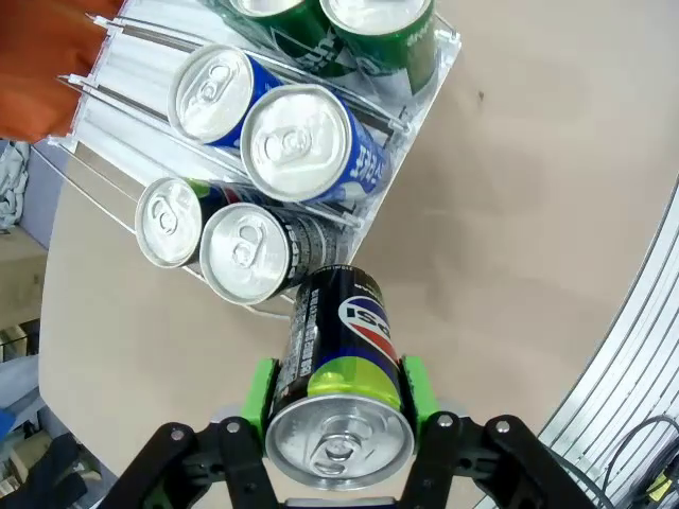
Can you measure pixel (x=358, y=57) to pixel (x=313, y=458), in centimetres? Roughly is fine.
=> 19 centimetres.
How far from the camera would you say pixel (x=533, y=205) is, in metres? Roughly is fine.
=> 0.27 metres.
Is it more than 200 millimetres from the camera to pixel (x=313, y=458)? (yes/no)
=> No.
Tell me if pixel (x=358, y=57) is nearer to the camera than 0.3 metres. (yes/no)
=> Yes.
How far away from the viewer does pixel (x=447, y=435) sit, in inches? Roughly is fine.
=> 4 inches.
